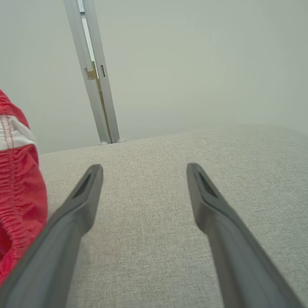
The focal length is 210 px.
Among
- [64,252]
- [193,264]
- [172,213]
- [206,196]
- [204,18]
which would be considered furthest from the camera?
[204,18]

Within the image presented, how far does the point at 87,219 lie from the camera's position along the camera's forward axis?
0.082m

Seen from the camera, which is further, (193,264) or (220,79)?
(220,79)

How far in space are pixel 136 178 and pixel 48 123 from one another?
53.4cm

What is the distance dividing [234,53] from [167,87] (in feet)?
0.752

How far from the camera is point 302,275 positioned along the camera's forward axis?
0.196 meters

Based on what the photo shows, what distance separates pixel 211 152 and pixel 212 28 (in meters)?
0.455

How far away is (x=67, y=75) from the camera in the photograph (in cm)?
65.4

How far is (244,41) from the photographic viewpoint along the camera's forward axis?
66.5 centimetres

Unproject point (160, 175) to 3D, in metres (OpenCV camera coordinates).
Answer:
(0.011, 0.034, 0.337)

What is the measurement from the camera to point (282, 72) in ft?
2.372

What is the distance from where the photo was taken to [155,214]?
0.267 metres

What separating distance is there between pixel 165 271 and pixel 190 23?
0.661 m

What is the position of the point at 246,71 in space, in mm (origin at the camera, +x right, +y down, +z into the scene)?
(301, -271, 711)

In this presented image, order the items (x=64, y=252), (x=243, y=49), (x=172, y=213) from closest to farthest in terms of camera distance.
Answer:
(x=64, y=252), (x=172, y=213), (x=243, y=49)

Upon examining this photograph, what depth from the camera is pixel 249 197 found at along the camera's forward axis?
0.283 metres

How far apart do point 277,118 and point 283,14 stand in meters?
0.337

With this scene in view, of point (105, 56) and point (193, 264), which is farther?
point (105, 56)

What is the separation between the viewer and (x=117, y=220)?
26.2 centimetres

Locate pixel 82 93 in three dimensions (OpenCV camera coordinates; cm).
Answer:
(-23.7, -20.1, 68.7)

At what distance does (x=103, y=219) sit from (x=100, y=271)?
68mm

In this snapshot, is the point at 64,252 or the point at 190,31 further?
the point at 190,31

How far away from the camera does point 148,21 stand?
61.2cm
